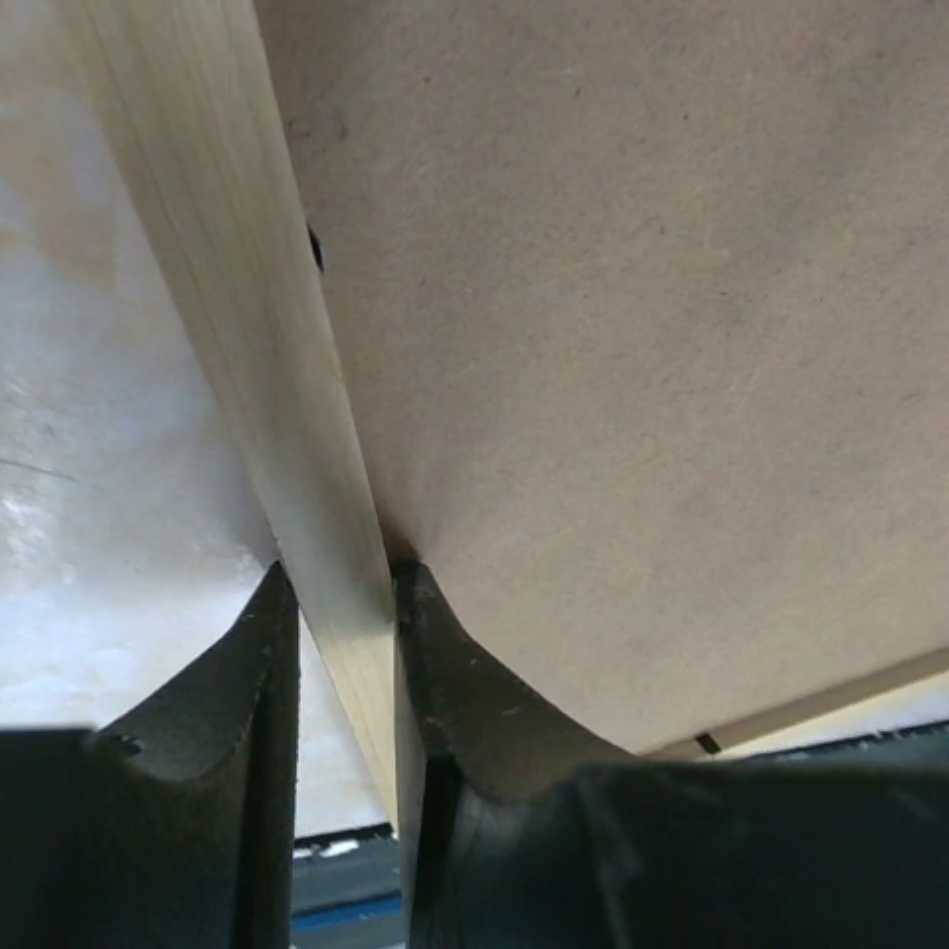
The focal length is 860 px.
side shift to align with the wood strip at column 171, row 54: Left 16 mm
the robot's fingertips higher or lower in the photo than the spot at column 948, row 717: Higher
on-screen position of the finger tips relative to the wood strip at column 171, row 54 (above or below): Below
